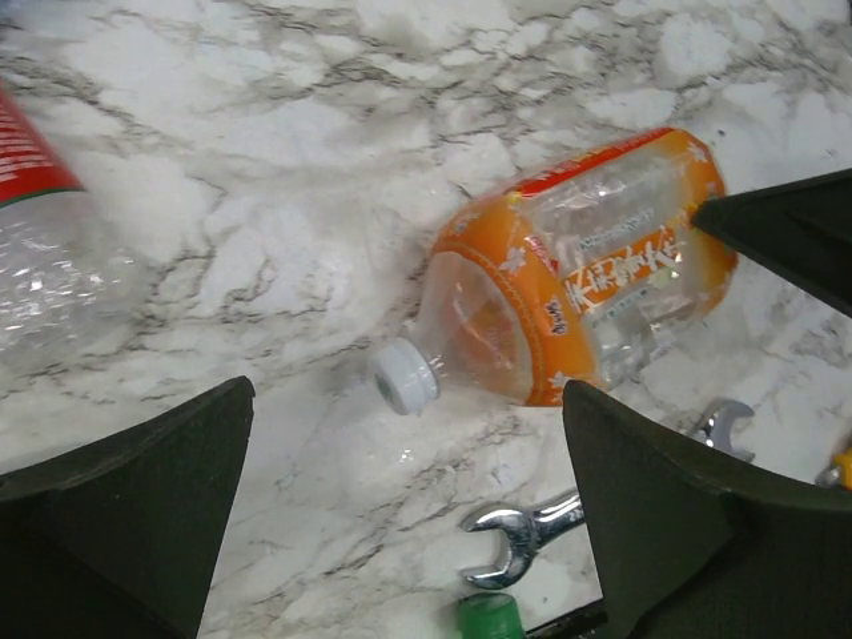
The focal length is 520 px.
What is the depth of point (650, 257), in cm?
24.0
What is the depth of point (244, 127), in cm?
24.0
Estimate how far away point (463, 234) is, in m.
0.220
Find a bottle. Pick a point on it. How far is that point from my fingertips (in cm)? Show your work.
Where the fingertips would meet: pixel (406, 392), depth ~ 14.9 cm
Bottle: pixel (573, 273), depth ~ 22.1 cm
Forward = object depth - fingertip depth = 22.1 - 14.9 = 7.2 cm
Right of the fingertips ~ 6.7 cm
Down from the fingertips ~ -4.1 cm
Straight-line distance = sqrt(forward**2 + right**2 + down**2) = sqrt(7.2**2 + 6.7**2 + (-4.1)**2) = 10.7 cm
